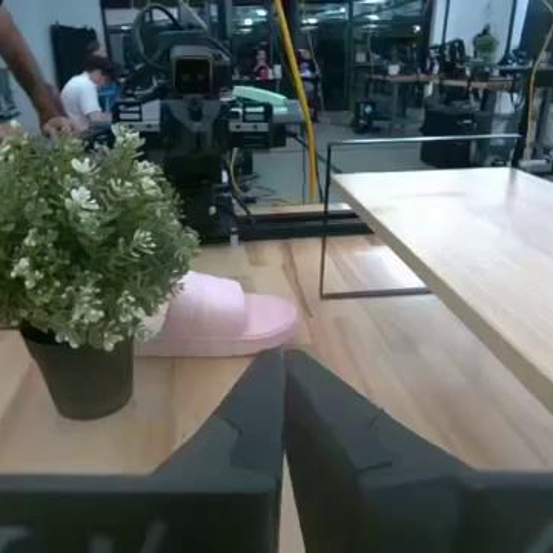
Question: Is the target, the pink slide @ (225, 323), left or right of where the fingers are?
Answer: left

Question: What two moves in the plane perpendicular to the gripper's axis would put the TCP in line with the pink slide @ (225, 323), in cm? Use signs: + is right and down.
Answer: (-2.4, 14.6)

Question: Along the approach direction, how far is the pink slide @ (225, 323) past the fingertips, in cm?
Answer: 32.6

